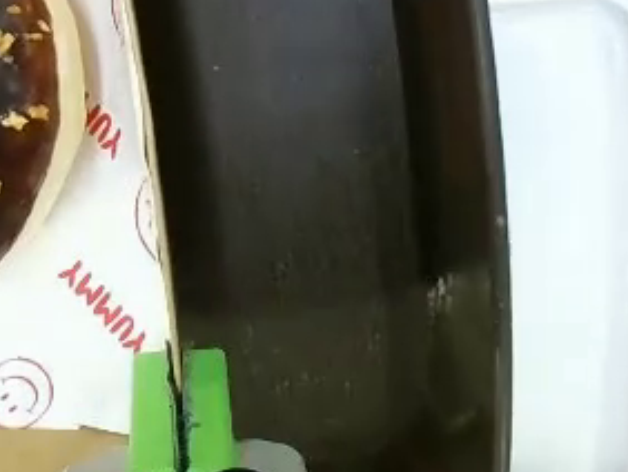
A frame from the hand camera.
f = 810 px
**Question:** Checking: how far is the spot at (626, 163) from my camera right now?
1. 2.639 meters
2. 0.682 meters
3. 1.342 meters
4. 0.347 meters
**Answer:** 4

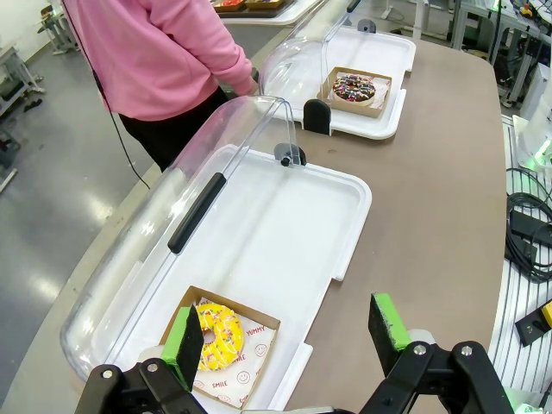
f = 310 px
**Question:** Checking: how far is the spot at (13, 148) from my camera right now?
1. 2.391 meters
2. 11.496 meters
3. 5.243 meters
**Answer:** 1

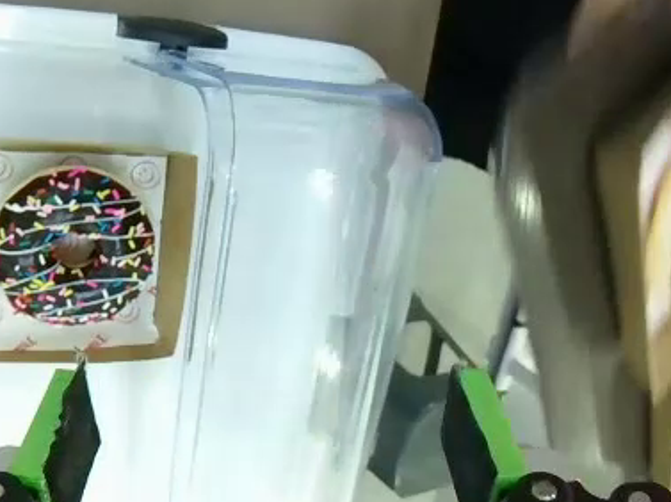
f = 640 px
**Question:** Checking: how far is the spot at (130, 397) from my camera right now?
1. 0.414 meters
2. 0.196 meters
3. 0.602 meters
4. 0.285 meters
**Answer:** 1

